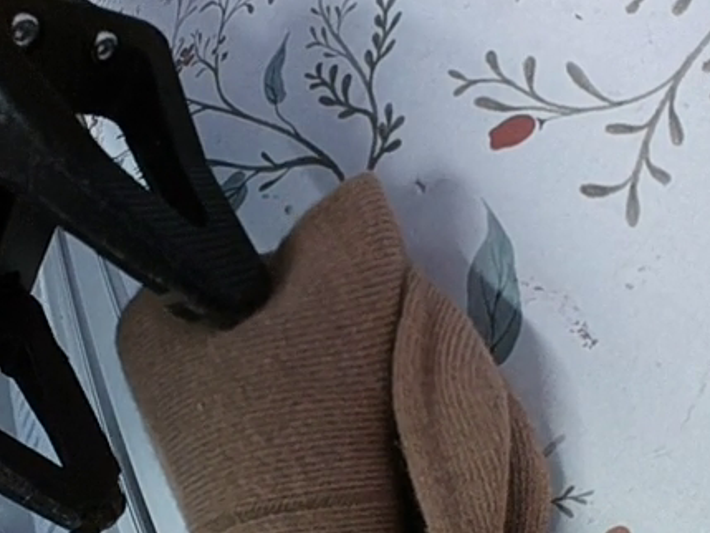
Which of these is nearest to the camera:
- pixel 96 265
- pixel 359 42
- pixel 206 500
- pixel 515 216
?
pixel 206 500

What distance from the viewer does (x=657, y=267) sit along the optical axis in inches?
3.28

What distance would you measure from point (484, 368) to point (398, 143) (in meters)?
0.063

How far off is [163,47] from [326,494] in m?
0.097

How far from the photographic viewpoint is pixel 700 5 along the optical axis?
87 mm

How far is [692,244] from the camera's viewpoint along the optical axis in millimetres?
80

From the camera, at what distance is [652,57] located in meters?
0.092

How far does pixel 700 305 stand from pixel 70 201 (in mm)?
96

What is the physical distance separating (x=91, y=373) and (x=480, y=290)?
16.2cm

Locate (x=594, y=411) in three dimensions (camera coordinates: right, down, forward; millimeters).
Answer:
(39, 23, 83)

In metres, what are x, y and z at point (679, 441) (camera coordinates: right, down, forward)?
(0.050, 0.025, 0.073)

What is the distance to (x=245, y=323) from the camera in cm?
8.2

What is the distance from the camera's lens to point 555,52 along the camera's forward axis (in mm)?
107

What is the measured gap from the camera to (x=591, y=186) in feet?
0.312

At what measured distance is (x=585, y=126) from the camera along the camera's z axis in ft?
0.323

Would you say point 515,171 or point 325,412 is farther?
point 515,171

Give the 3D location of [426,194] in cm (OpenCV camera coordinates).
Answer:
(1.5, -1.5, 11.9)

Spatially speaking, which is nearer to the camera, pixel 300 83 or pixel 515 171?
pixel 515 171

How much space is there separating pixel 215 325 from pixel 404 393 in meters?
0.030

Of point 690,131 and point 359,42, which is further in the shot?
point 359,42

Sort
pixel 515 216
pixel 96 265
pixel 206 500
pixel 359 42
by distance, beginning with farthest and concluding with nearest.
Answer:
1. pixel 96 265
2. pixel 359 42
3. pixel 515 216
4. pixel 206 500

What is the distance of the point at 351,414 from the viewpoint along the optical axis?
0.076 meters

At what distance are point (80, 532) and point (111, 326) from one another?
4.25 inches
